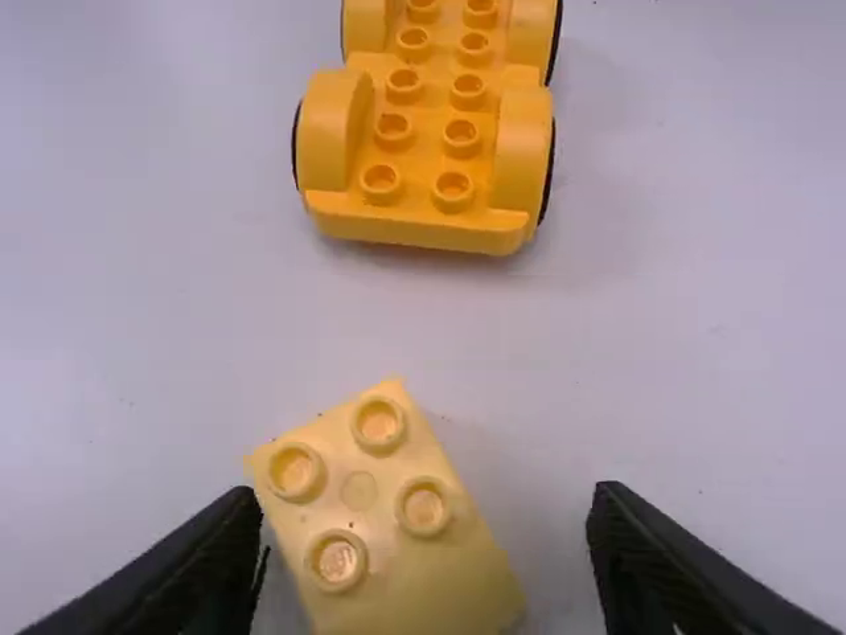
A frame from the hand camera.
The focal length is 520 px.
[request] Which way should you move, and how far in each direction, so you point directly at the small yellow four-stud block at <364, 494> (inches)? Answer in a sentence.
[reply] In the plane at right angles to the fingers, the tool must move to align with the small yellow four-stud block at <364, 494> by 0.4 in to the left and 0.3 in up.
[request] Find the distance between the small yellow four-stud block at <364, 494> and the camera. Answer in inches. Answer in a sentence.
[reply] The small yellow four-stud block at <364, 494> has a depth from the camera of 3.5 in.
